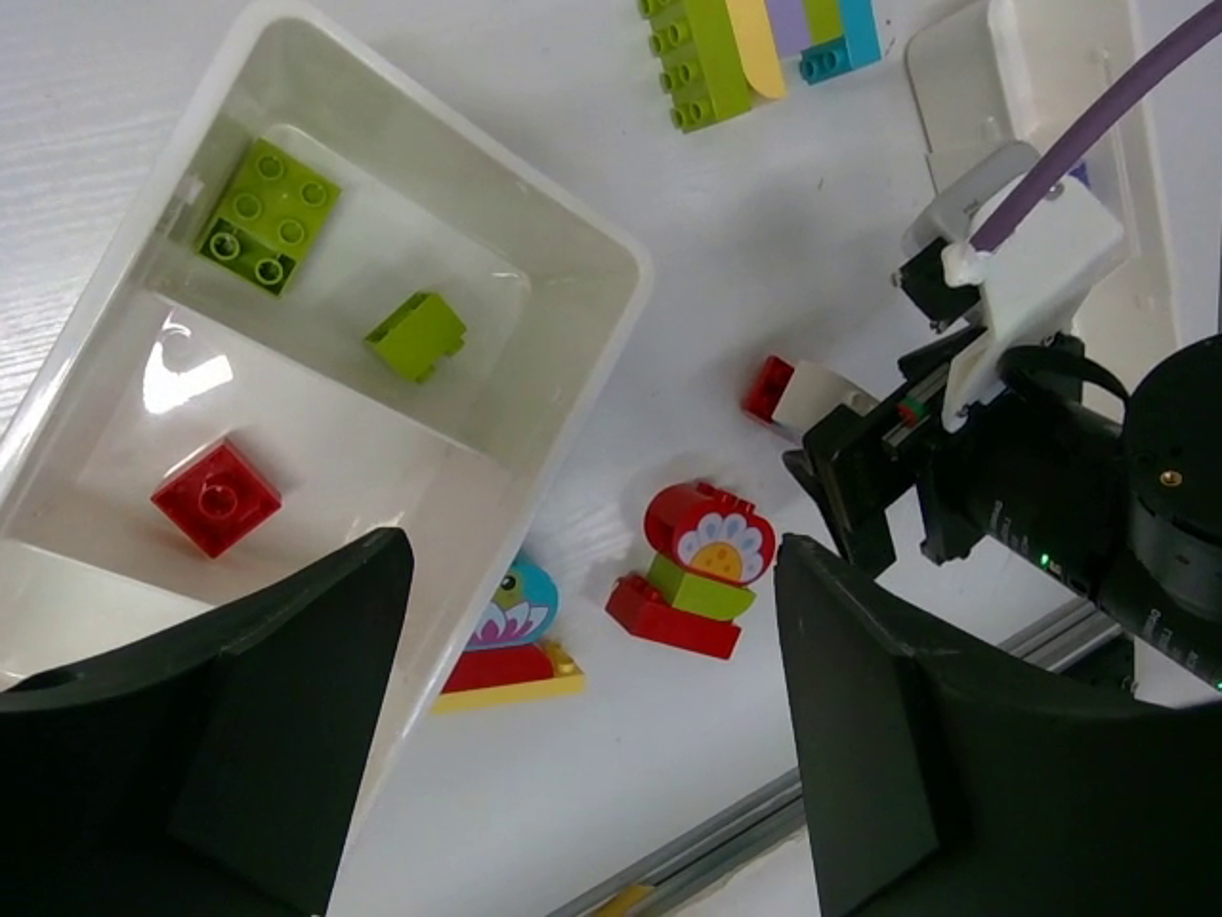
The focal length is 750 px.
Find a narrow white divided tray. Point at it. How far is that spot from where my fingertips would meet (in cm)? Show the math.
Where the fingertips would meet: at (580, 549), depth: about 14.9 cm
Narrow white divided tray: at (176, 358), depth: about 28.0 cm
Forward = object depth - fingertip depth = 28.0 - 14.9 = 13.1 cm
Right of the fingertips: about -15.8 cm
Down from the fingertips: about -5.7 cm
Distance = sqrt(forward^2 + right^2 + down^2) = sqrt(13.1^2 + (-15.8)^2 + (-5.7)^2) = 21.3 cm
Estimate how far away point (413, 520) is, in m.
0.333
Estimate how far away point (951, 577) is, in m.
0.500
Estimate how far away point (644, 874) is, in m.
0.445
